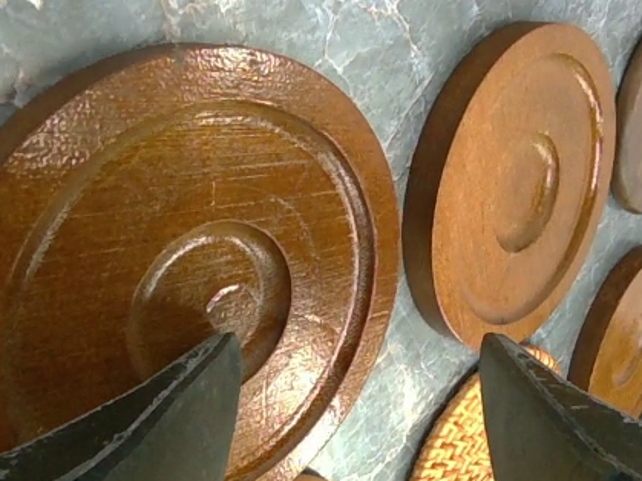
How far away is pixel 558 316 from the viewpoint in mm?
280

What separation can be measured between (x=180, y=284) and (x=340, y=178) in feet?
0.15

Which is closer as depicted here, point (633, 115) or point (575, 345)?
point (633, 115)

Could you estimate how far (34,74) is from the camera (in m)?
0.11

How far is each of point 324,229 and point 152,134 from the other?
4.9cm

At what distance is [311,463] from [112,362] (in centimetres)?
8.2

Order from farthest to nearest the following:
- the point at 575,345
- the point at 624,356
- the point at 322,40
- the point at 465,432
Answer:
the point at 624,356 > the point at 575,345 > the point at 465,432 > the point at 322,40

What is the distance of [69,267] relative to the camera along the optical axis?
11.9cm

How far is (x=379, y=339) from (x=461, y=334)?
0.04 metres

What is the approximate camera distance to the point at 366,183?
16.1 centimetres

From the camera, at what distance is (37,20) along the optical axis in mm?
113

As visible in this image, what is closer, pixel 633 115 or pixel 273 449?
pixel 273 449

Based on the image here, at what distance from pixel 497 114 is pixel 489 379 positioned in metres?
0.09

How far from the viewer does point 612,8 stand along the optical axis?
24.2 centimetres

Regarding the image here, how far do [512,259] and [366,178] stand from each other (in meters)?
0.09

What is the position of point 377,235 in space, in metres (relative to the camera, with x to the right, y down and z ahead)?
(0.015, -0.001, 0.169)

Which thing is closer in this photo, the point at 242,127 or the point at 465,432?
the point at 242,127

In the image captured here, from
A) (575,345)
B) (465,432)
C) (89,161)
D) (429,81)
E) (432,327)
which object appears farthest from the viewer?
(575,345)

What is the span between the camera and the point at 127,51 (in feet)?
0.40

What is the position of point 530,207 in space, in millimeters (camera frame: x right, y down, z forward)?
(73, -11, 227)

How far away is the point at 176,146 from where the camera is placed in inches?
4.98

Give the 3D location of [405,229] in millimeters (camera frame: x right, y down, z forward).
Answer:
(24, -3, 190)

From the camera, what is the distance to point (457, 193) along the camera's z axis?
0.19 metres
